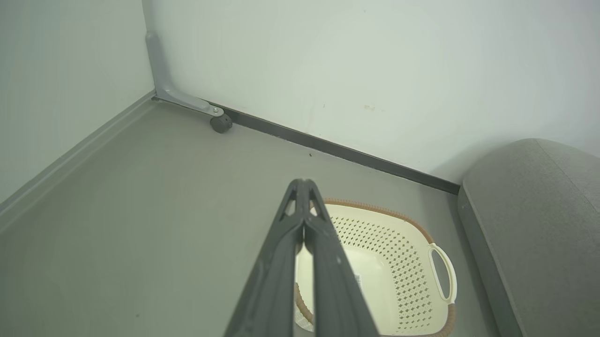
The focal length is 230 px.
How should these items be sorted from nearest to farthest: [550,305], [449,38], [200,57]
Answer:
[550,305] < [449,38] < [200,57]

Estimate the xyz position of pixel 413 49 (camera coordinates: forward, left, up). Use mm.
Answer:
(523, -264, 306)

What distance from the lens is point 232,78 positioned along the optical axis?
64.9 centimetres

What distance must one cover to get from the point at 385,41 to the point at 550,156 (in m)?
0.477

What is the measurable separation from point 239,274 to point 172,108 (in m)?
0.565

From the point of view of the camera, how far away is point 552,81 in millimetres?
507

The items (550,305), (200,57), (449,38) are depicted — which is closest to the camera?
(550,305)

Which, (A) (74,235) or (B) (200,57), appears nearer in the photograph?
(A) (74,235)

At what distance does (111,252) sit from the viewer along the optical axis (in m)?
0.433

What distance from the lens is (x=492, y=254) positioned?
536 mm

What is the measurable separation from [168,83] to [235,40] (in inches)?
9.27

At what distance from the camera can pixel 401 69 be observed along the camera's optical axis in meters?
0.558

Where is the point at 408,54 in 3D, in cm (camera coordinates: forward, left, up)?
(53.2, -25.6, 30.0)

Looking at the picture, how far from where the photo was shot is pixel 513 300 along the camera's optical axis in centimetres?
45.8

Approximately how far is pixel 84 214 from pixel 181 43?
47.9 cm

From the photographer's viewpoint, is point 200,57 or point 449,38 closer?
point 449,38

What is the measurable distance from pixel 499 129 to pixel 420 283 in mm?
495

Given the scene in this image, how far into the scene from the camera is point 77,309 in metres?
0.366

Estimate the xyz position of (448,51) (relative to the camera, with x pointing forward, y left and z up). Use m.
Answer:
(0.511, -0.341, 0.299)

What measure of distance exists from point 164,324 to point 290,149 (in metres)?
0.543

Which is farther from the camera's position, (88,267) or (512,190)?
(512,190)

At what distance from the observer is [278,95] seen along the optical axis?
0.665 metres

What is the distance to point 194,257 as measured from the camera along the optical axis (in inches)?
18.59
